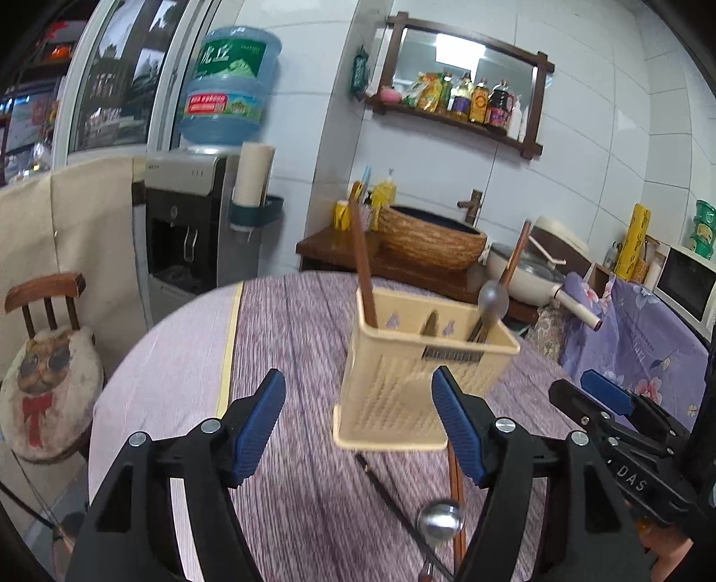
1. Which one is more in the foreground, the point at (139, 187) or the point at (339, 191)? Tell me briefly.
Should be the point at (139, 187).
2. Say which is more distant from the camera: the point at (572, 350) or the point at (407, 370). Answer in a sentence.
I think the point at (572, 350).
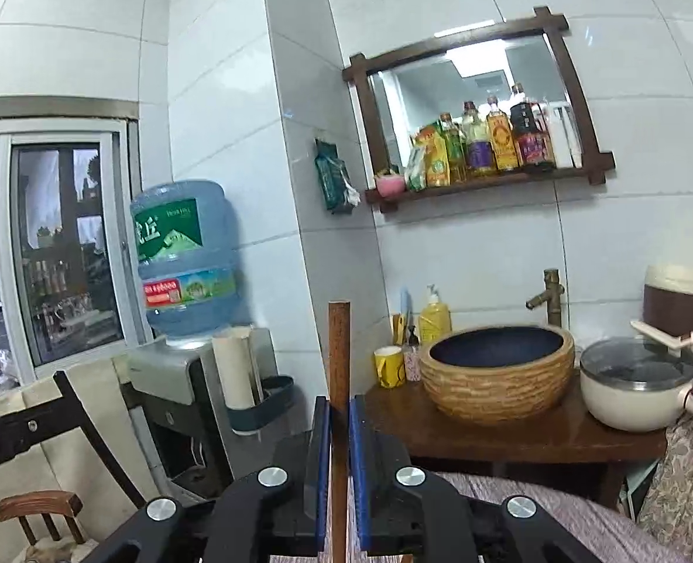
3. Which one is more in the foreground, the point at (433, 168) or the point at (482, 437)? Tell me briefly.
Should be the point at (482, 437).
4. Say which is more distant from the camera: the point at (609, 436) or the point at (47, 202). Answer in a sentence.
I think the point at (47, 202).
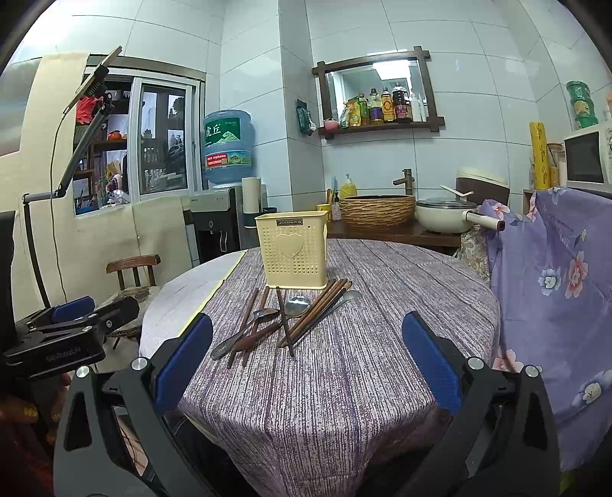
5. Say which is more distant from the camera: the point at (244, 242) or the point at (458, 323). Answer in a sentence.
I think the point at (244, 242).
